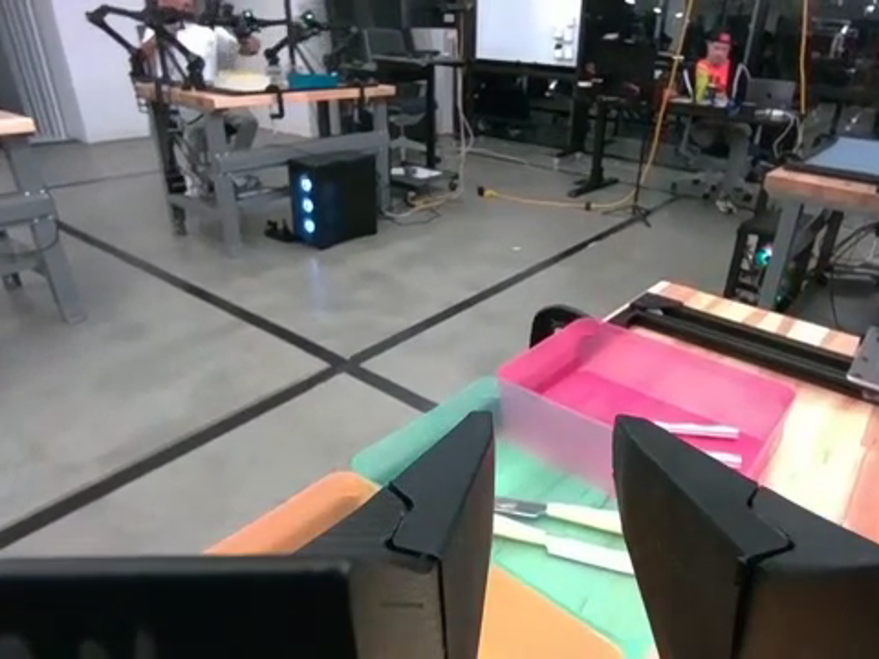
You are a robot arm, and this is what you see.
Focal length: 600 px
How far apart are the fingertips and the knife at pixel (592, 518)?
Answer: About 16.4 in.
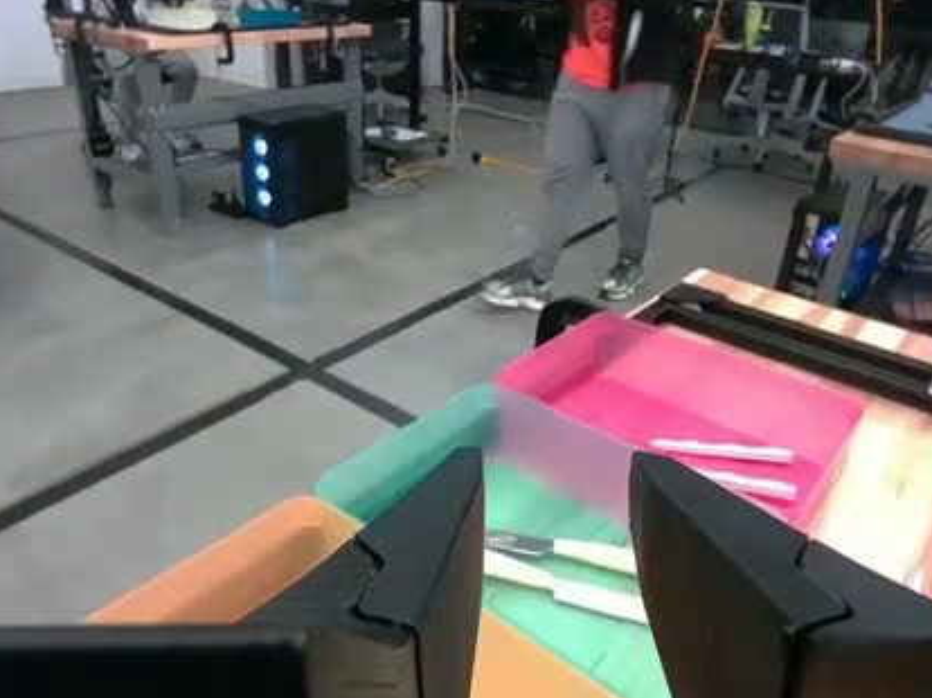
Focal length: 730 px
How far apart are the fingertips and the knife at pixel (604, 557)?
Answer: About 16.2 in.
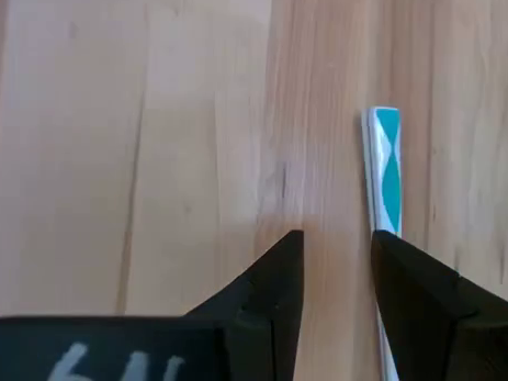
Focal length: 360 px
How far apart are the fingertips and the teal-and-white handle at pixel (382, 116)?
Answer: About 2.5 in.
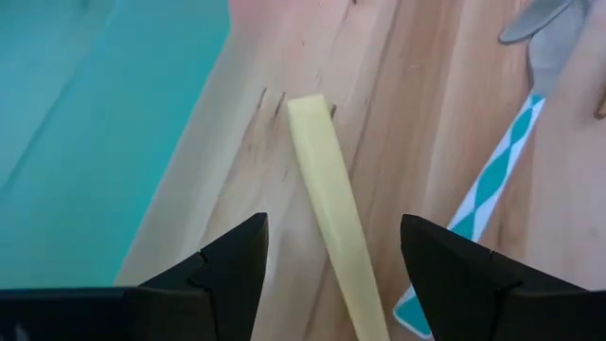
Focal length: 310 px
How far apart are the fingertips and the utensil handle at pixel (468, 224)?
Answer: About 2.2 in.
